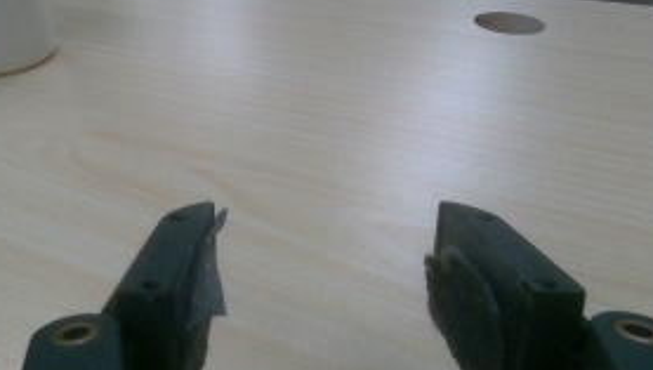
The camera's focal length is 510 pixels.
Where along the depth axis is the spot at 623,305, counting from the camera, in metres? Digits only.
0.174
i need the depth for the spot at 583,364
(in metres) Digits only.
0.071
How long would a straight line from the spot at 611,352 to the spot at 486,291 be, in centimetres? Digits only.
2.0
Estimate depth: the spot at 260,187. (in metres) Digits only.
0.218
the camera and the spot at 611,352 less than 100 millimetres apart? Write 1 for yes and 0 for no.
1
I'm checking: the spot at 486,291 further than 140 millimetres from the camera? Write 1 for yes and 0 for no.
0
